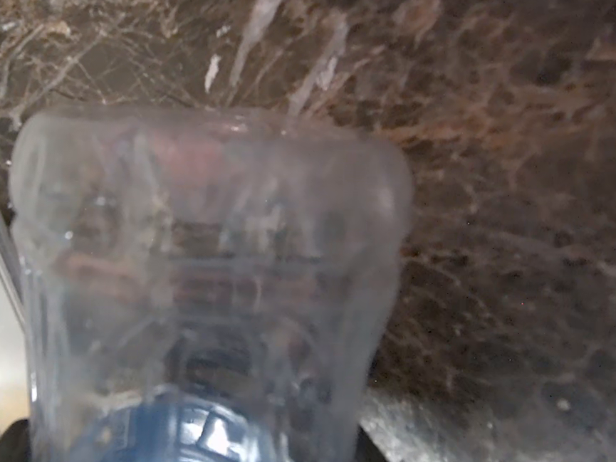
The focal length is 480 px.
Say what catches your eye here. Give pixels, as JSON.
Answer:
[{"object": "clear blue-labelled bottle", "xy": [204, 284]}]

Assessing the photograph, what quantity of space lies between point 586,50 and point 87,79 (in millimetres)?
108

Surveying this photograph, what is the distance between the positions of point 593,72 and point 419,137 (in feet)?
0.097

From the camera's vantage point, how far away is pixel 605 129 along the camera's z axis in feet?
0.335

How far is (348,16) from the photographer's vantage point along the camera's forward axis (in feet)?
0.339

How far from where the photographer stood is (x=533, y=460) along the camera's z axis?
0.389ft

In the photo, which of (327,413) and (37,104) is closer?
(327,413)

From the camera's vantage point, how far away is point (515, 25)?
3.94 inches

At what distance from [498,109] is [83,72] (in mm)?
97

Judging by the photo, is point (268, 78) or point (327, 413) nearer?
point (327, 413)

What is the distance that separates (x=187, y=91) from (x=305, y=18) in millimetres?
32

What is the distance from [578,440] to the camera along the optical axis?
0.116 m

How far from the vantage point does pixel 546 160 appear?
10.5 centimetres

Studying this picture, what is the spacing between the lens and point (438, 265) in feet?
0.369

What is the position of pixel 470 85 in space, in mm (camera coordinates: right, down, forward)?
(30, -27, 104)

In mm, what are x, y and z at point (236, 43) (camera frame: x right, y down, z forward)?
(-17, -41, 108)

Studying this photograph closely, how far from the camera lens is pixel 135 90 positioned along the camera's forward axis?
11.5 cm
